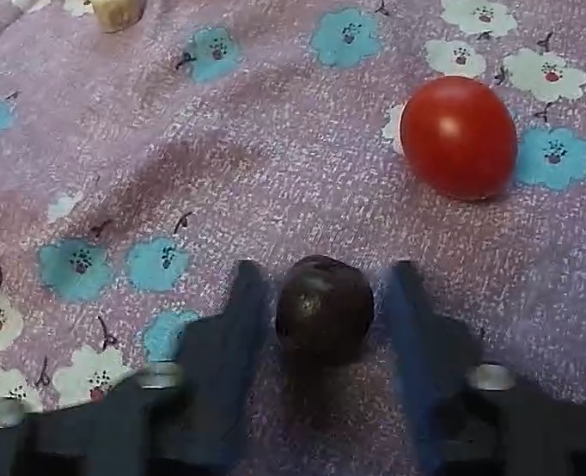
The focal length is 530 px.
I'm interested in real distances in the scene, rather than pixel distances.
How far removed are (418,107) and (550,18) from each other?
0.261 feet

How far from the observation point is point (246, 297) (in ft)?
0.362

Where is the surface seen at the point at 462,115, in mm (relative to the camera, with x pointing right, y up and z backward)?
(41, 28, -119)

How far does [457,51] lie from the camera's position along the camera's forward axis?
158mm

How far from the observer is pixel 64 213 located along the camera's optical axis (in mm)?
152

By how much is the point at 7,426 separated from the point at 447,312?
3.86 inches

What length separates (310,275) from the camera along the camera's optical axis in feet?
0.380

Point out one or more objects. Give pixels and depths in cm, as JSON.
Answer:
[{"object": "dark plum", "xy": [324, 310], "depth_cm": 11.2}, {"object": "red tomato", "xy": [459, 137], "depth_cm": 12.0}]

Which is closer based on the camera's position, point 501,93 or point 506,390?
point 506,390

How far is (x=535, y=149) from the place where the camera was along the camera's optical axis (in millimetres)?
138

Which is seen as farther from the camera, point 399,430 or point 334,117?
point 334,117

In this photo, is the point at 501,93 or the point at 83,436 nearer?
the point at 83,436

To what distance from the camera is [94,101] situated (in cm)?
17.1

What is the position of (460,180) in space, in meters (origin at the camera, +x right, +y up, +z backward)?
(0.041, 0.013, -0.124)

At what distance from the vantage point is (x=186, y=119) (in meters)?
0.157

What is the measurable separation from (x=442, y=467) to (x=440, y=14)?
148 millimetres

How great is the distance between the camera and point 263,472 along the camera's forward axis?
116mm

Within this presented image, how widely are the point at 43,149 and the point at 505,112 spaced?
0.478 ft
